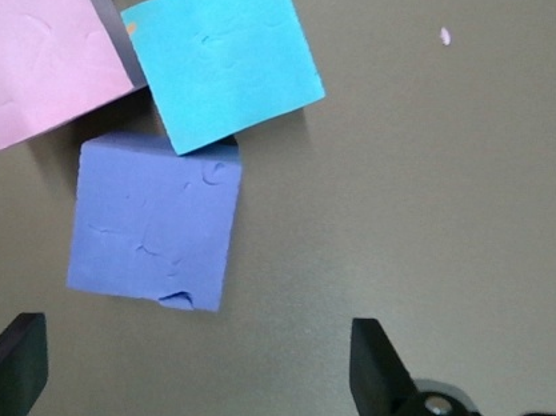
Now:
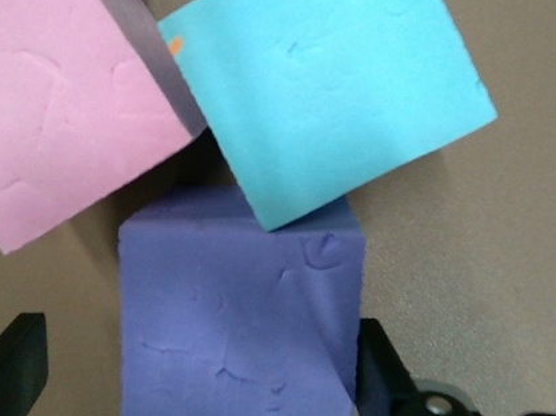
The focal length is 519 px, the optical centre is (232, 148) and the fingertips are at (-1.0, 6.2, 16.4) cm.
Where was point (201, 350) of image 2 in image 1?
[128, 232]
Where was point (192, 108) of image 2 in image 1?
[137, 70]
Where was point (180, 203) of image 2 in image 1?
[123, 138]
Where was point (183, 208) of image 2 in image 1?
[125, 141]
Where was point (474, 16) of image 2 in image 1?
[336, 37]
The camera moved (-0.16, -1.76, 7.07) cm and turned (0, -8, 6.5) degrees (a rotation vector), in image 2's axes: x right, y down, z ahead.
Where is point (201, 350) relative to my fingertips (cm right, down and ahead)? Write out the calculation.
In image 1: (128, 232)
Lens distortion: small
With the camera's turn undone = (128, 232) rotated by (0, 8, -6.5) degrees = (212, 238)
Disparity in y = 238 − 350 = -112 px
Pixels from centre = 238 − 148 = 90 px
Depth = (focal length × move down − pixels from centre × move ahead) ÷ disparity = (519 × (-1.76) − 90 × 7.07) ÷ (-112) = (-913.44 − 636.3) ÷ (-112) = -1549.74 ÷ (-112) = 13.8 cm
Right of the camera = (x − centre x) × depth ÷ focal length = (201 − 232) × 13.8 ÷ 519 = -0.8 cm
Down from the camera = (y − centre y) × depth ÷ focal length = (350 − 148) × 13.8 ÷ 519 = 5.4 cm
From the fingertips = (right, down, depth) − fingertips = (-0.8, 5.4, 13.8) − (-1.0, 6.2, 16.4) = (0.2, -0.8, -2.6) cm
Is that point where the fingertips would close? maybe
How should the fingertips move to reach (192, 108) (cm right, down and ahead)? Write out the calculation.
In image 1: (137, 70)
Lens distortion: small
With the camera's turn undone = (137, 70) rotated by (0, 8, -6.5) degrees = (202, 78)
Disparity in y = 78 − 108 = -30 px
Pixels from centre = 78 − 148 = -70 px
Depth = (focal length × move down − pixels from centre × move ahead) ÷ disparity = (519 × (-1.76) − (-70) × 7.07) ÷ (-30) = (-913.44 − (-494.9)) ÷ (-30) = -418.54 ÷ (-30) = 14.0 cm
Right of the camera = (x − centre x) × depth ÷ focal length = (192 − 232) × 14.0 ÷ 519 = -1.1 cm
Down from the camera = (y − centre y) × depth ÷ focal length = (108 − 148) × 14.0 ÷ 519 = -1.1 cm
From the fingertips = (right, down, depth) − fingertips = (-1.1, -1.1, 14.0) − (-1.0, 6.2, 16.4) = (-0.1, -7.3, -2.4) cm
Is that point where the fingertips would close? no
